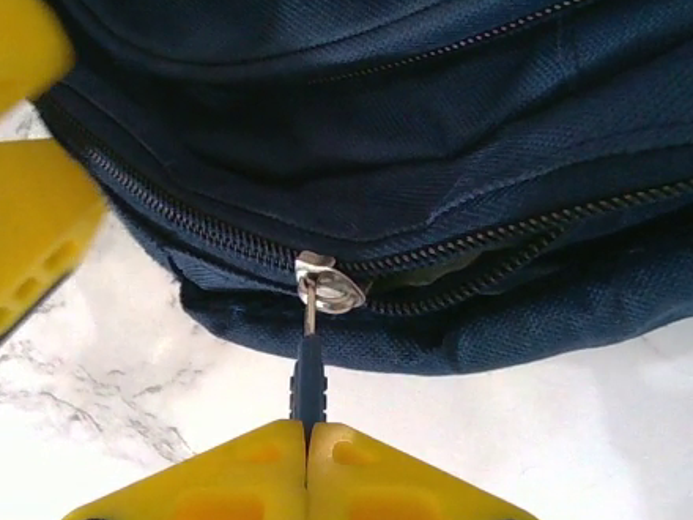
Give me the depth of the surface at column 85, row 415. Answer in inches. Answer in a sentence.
Measured from the camera, the surface at column 85, row 415 is 8.6 in away.

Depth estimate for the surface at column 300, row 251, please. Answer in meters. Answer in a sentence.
The estimated depth of the surface at column 300, row 251 from the camera is 0.116 m.

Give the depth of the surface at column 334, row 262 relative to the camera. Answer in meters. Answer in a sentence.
From the lens, the surface at column 334, row 262 is about 0.115 m away.

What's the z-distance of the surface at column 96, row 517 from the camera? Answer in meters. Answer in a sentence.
The distance between the lens and the surface at column 96, row 517 is 0.064 m.

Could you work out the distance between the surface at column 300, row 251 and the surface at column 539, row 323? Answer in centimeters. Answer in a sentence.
From the surface at column 300, row 251 to the surface at column 539, row 323 it is 5.0 cm.

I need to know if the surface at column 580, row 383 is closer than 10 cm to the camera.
no

